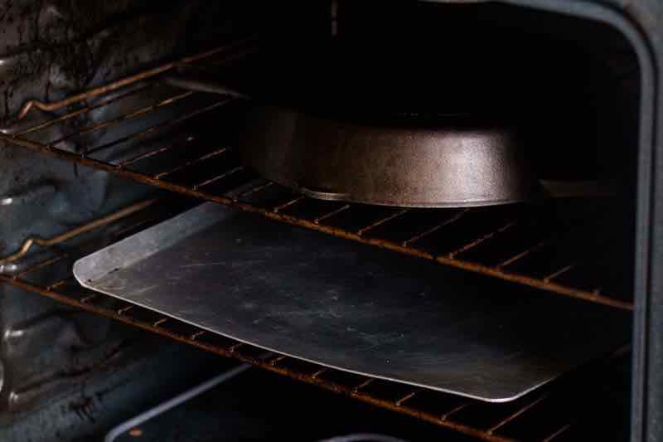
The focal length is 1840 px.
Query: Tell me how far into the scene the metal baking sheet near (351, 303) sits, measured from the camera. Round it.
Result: Around 1.5 m.
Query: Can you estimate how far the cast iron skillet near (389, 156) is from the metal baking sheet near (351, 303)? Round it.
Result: Around 0.2 m.
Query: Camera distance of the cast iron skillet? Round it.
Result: Around 1.4 m.
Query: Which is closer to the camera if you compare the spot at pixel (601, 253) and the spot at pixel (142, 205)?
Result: The spot at pixel (601, 253).
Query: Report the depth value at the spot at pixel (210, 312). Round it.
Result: Around 1.5 m.
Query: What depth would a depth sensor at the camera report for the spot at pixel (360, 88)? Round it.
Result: Around 1.5 m.
